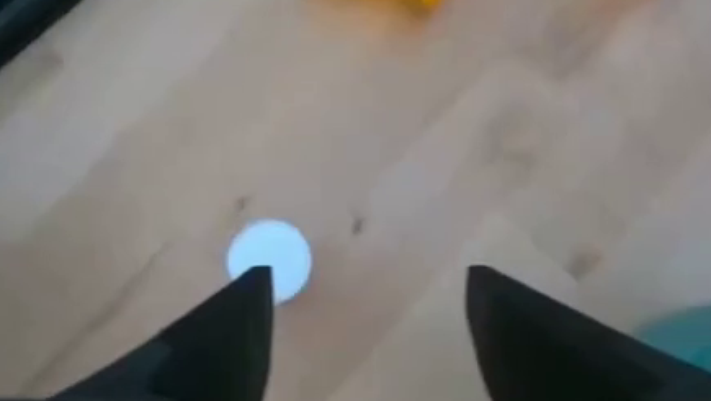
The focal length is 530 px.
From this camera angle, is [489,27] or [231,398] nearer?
[231,398]

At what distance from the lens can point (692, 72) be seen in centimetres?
25.5

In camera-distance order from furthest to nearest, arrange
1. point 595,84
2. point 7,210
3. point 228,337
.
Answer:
point 595,84, point 7,210, point 228,337

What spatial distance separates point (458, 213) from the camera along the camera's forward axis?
0.766 feet

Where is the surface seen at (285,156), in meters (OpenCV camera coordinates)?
(-0.031, -0.019, 0.232)

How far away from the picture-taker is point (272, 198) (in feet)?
0.75

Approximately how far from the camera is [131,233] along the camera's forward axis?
221mm

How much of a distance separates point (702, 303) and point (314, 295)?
0.17m

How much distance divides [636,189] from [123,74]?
9.30 inches

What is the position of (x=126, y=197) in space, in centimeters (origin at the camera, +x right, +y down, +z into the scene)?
(-10.0, -0.1, 22.3)

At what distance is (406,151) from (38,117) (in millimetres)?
165

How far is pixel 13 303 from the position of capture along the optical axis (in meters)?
0.21

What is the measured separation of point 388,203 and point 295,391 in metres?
0.09

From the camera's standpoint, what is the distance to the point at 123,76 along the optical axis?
0.23 meters

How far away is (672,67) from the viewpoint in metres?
0.26

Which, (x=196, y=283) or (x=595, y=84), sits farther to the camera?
(x=595, y=84)

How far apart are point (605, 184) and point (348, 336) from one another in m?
0.13

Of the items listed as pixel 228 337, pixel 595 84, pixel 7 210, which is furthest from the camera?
pixel 595 84

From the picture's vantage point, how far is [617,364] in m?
0.07

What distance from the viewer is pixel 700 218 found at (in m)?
0.24

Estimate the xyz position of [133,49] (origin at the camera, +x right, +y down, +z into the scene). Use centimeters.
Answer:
(-10.2, -6.9, 23.6)

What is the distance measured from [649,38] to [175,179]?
23.0 cm

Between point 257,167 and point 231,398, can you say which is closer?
point 231,398
